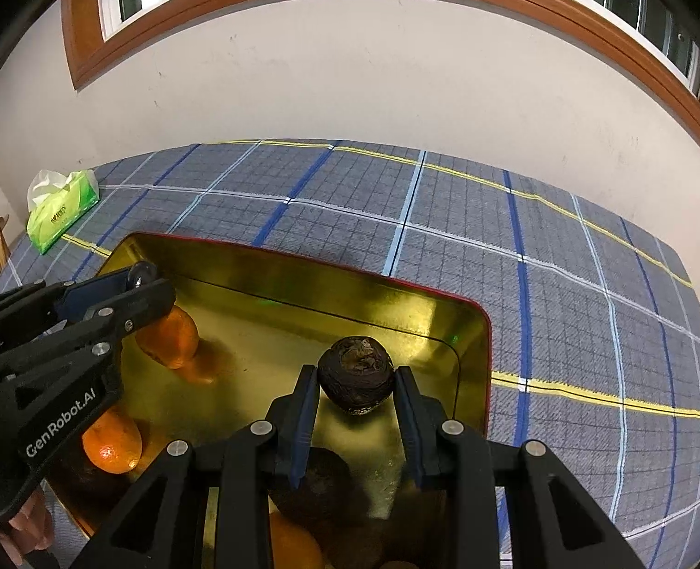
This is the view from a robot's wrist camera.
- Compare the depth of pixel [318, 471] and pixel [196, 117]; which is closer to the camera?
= pixel [318, 471]
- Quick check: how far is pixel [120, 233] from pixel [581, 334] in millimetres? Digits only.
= 450
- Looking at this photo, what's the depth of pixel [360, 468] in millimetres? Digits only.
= 121
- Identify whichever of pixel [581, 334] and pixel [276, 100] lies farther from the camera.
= pixel [276, 100]
